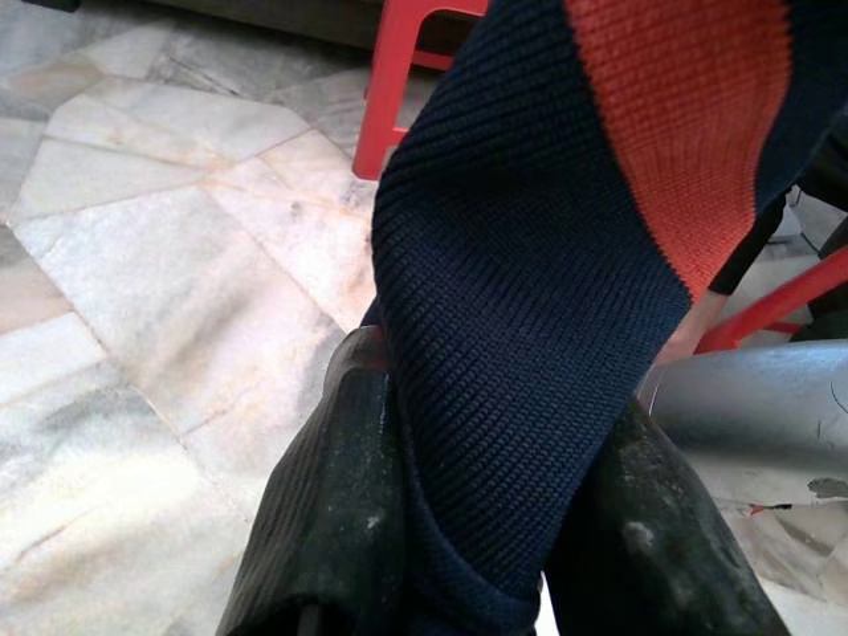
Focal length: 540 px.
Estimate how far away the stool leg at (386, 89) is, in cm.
98.5
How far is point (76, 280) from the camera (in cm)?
86.6
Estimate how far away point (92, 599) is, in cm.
64.5
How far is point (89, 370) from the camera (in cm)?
79.1
